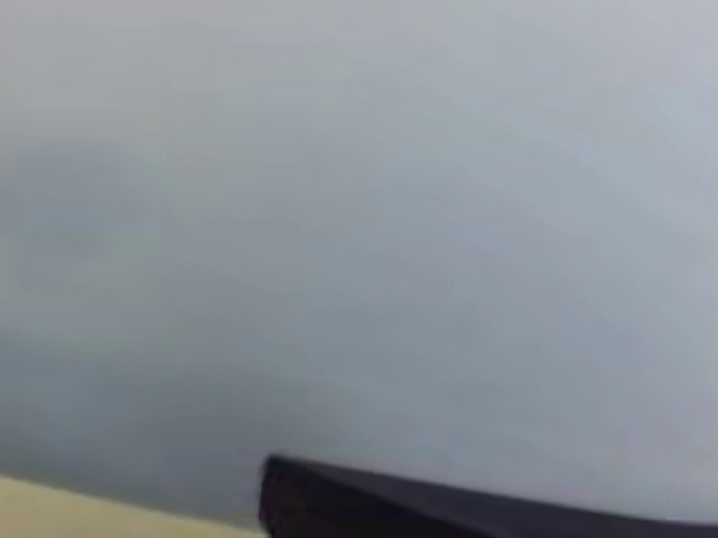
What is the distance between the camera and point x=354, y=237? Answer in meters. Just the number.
0.324
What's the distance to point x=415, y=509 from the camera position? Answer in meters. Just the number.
0.081
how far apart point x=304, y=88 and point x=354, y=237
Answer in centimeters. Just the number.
7.3
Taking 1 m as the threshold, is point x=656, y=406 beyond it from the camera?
nope
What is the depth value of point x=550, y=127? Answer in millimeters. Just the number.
308
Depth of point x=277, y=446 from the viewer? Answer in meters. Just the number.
0.407
